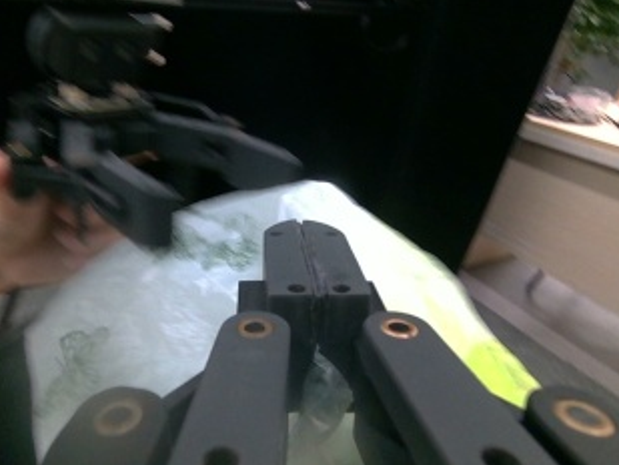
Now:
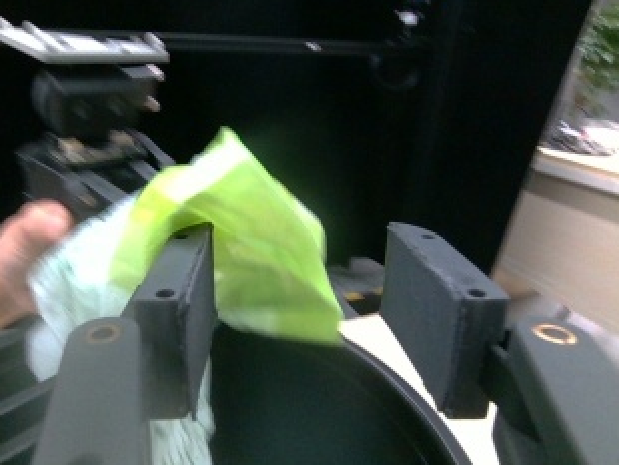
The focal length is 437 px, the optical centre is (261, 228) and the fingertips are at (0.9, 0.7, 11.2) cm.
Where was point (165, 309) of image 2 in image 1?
[252, 369]
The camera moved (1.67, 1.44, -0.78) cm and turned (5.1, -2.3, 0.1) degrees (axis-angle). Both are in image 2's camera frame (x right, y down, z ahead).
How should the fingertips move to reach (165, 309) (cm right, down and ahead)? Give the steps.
Match in image 1: (252, 369)
Lens distortion: small
Without the rotation = (252, 369) rotated by (-5.1, 2.3, -0.1) degrees = (270, 413)
Shift in x = 270 − 165 = 105 px
Pixels from centre = 270 − 261 = 9 px
Depth = (focal length × move right − pixels from centre × move ahead) ÷ shift = (437 × 1.67 − 9 × (-0.78)) ÷ 105 = (729.79 − (-7.02)) ÷ 105 = 736.81 ÷ 105 = 7.0 cm
Right of the camera = (x − centre x) × depth ÷ focal length = (165 − 261) × 7.0 ÷ 437 = -1.5 cm
Down from the camera = (y − centre y) × depth ÷ focal length = (309 − 228) × 7.0 ÷ 437 = 1.3 cm
From the fingertips = (right, down, depth) − fingertips = (-1.5, 1.3, 7.0) − (0.9, 0.7, 11.2) = (-2.4, 0.6, -4.2) cm
Would the fingertips close on that exact spot? maybe
